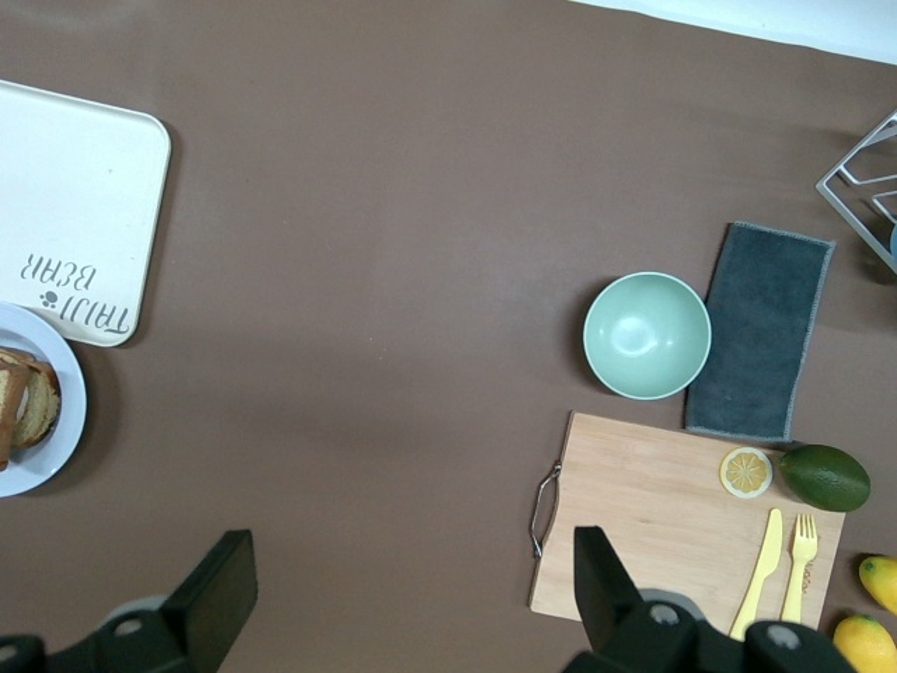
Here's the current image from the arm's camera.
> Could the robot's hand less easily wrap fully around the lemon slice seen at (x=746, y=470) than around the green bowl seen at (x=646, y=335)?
No
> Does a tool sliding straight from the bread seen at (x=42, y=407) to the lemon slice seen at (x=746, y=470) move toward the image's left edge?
No
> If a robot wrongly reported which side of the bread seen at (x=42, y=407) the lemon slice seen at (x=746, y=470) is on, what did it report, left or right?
Left
